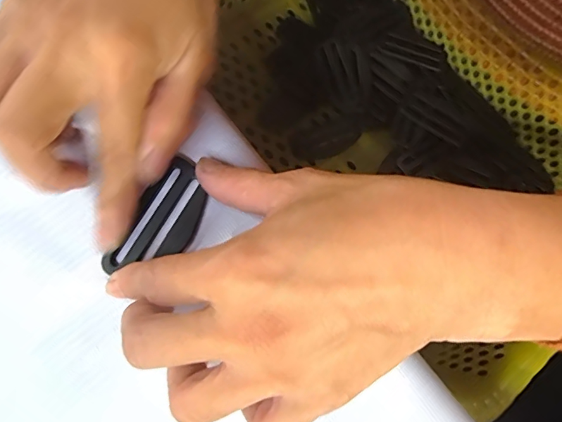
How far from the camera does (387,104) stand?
388 millimetres

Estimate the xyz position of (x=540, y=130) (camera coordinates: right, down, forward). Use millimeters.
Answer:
(209, -64, 369)

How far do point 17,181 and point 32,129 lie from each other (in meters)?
0.051

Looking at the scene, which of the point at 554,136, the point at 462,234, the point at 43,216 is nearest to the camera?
the point at 462,234

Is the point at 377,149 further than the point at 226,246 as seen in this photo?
Yes

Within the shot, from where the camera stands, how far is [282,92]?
1.261 feet

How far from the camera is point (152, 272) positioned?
0.540ft

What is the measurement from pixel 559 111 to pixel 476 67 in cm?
7.2

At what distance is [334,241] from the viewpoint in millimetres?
137

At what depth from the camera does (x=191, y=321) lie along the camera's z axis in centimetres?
14.9

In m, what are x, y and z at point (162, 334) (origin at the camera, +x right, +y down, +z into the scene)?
(-0.038, 0.040, 0.149)

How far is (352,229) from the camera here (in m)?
0.137

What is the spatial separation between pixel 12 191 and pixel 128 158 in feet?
0.203

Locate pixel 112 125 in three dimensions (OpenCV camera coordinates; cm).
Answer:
(-6.6, -3.3, 18.0)

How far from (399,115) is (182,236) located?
9.49 inches

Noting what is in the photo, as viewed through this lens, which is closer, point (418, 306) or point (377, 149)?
point (418, 306)

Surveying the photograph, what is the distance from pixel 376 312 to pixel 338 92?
0.907 ft

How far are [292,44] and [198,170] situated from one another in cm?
23.5

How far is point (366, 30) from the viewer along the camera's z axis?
38.9 cm

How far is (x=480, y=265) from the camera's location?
0.450ft

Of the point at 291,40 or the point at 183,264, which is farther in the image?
the point at 291,40

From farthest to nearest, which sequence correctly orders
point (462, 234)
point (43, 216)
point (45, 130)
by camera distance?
point (43, 216) > point (45, 130) > point (462, 234)

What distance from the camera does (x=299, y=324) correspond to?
13.7cm
